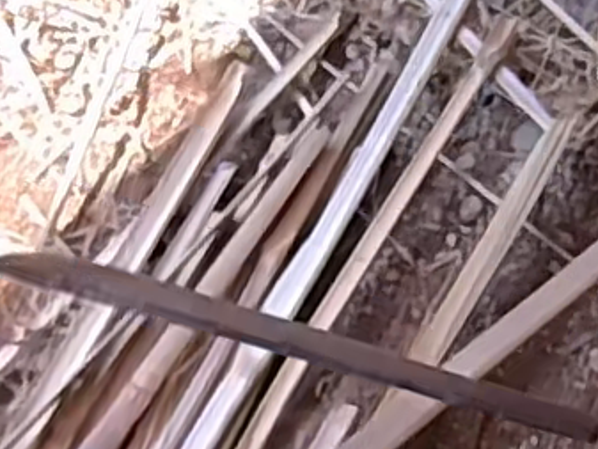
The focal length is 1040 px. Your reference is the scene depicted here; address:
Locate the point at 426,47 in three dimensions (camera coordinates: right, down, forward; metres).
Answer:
(0.126, -0.176, 1.026)

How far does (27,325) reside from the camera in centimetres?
101.6

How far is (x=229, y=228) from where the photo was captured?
0.99 metres

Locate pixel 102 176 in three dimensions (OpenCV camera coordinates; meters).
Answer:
(-0.192, -0.050, 1.120)

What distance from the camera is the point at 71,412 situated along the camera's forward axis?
92.9 cm

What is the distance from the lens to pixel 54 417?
0.93 m

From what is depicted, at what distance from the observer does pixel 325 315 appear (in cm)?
91.4

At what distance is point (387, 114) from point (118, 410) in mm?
356

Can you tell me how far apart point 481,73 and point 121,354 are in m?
0.41

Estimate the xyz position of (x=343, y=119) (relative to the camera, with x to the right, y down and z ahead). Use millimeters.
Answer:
(45, -103, 1040)

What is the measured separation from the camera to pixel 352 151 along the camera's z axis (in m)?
1.01

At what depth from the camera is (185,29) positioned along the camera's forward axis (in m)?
1.19

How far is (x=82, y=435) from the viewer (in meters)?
0.92

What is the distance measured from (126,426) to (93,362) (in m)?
0.07

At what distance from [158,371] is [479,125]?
0.38 metres

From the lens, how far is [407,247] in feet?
3.16
